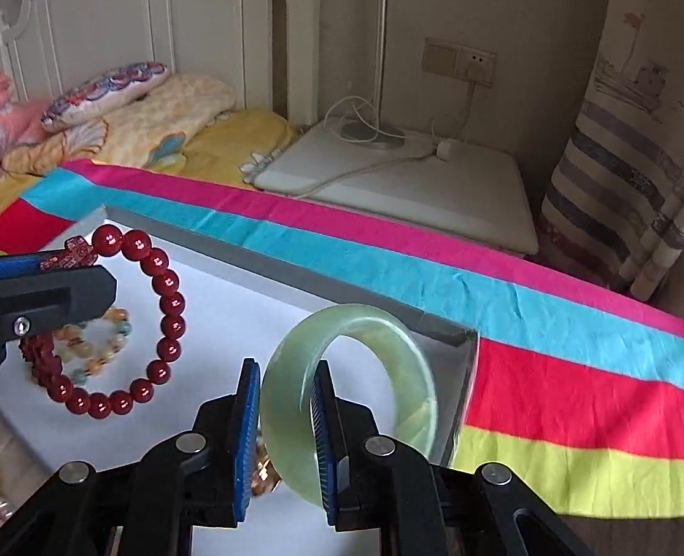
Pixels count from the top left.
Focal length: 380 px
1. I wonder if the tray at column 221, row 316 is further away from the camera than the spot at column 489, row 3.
No
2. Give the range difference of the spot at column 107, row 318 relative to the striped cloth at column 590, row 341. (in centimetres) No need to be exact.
-3
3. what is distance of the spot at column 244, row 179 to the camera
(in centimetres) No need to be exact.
69
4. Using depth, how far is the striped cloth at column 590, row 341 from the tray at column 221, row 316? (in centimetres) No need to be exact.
27
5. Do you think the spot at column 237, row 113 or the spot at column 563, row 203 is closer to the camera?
spot at column 563, row 203
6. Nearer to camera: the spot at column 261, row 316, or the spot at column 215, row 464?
spot at column 215, row 464
